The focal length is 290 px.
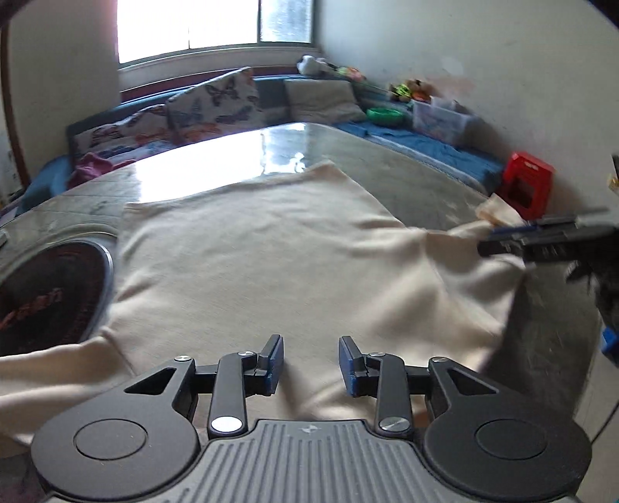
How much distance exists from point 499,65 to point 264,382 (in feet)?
7.27

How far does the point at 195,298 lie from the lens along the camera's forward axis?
202mm

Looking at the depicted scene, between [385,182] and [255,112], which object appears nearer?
[385,182]

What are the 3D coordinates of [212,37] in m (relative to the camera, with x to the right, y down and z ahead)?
(-0.924, -2.191, 1.893)

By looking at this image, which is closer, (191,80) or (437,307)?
(437,307)

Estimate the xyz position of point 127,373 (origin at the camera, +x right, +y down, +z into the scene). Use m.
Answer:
(-0.112, 0.062, 0.141)

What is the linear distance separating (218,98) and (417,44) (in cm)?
159.4

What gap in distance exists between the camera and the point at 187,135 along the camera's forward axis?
4.921ft

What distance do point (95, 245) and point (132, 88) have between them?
238.2 centimetres

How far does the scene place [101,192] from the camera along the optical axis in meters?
0.37

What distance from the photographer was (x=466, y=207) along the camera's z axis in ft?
1.13

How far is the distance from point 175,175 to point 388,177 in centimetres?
32.4

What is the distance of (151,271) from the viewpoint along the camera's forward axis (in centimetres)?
22.2

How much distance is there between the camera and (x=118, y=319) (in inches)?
6.59

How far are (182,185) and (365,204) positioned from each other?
25.1 centimetres

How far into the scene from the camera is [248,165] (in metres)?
0.42

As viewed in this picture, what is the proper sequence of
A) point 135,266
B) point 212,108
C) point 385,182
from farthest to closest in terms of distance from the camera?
point 212,108 → point 385,182 → point 135,266

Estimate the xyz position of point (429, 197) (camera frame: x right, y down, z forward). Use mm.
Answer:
(157, -100, 355)

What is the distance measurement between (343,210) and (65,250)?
344 mm

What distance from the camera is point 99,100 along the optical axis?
119.9 centimetres

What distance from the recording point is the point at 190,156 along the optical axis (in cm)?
45.9

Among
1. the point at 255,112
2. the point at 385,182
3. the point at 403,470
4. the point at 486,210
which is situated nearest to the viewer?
the point at 403,470

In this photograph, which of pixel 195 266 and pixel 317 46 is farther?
pixel 317 46
